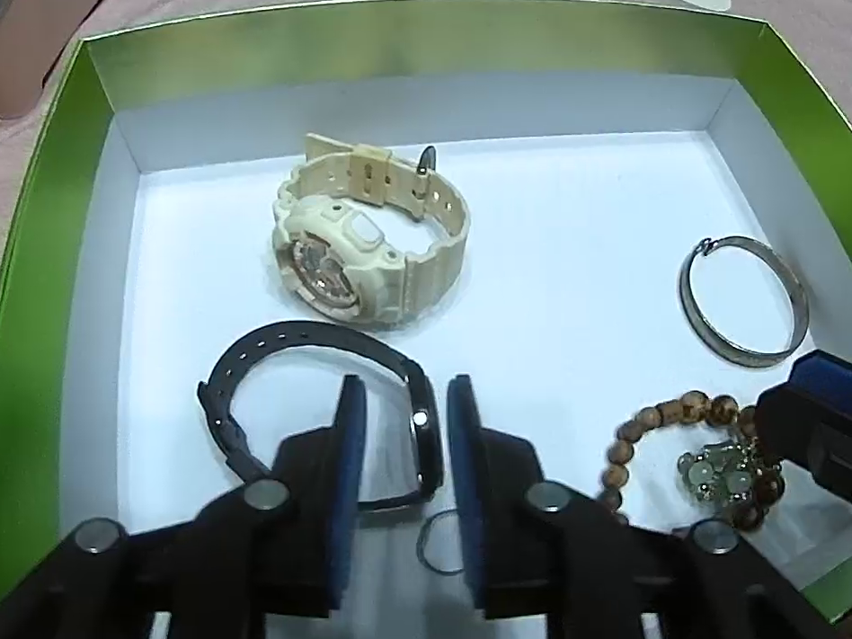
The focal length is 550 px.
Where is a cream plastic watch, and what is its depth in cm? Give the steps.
Position in the image: (335, 258)
Edge pixels: (275, 222), (465, 244)
Span in pixels = sqrt((465 - 275)**2 + (244 - 222)**2) = 191 px
Physical span ~ 5.7 cm
Distance = focal length * physical span / span in pixels = 550 * 5.7 / 191 = 16.4 cm
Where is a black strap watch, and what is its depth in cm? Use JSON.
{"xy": [285, 334], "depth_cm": 16.5}
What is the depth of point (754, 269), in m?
0.20
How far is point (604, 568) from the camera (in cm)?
6.1
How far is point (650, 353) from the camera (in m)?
0.18
